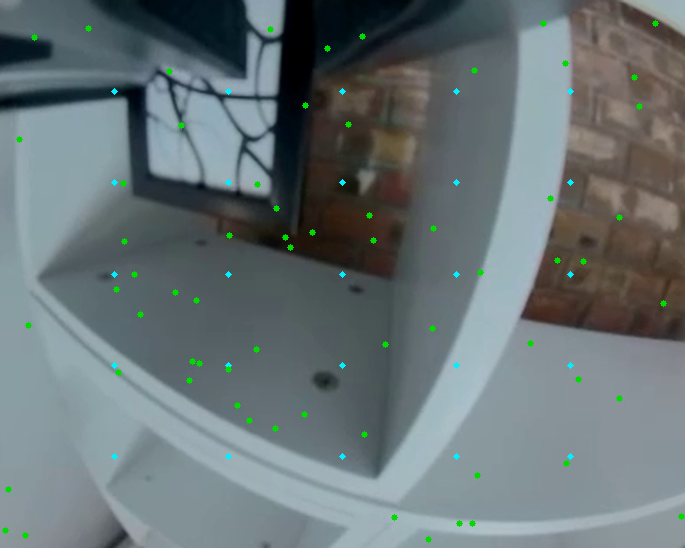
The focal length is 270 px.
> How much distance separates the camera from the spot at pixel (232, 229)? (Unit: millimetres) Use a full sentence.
The range from the camera to the spot at pixel (232, 229) is 409 millimetres.
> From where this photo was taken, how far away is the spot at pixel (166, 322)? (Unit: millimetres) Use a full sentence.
The camera is separated from the spot at pixel (166, 322) by 150 millimetres.
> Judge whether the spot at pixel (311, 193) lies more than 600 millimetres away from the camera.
no
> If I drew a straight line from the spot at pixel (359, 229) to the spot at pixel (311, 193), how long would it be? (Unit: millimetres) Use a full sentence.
Taking depth into account, the spot at pixel (359, 229) and the spot at pixel (311, 193) are 86 millimetres apart.
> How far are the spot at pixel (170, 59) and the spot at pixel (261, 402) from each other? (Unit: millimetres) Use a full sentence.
The spot at pixel (170, 59) and the spot at pixel (261, 402) are 146 millimetres apart.
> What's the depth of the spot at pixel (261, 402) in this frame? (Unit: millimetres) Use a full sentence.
Looking through the camera, the spot at pixel (261, 402) is about 124 millimetres away.
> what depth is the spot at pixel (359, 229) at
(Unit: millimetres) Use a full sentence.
The depth of the spot at pixel (359, 229) is 379 millimetres.
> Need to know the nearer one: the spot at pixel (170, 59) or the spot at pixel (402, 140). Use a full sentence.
Comparing the spot at pixel (170, 59) with the spot at pixel (402, 140), the nearer to the camera is the spot at pixel (170, 59).
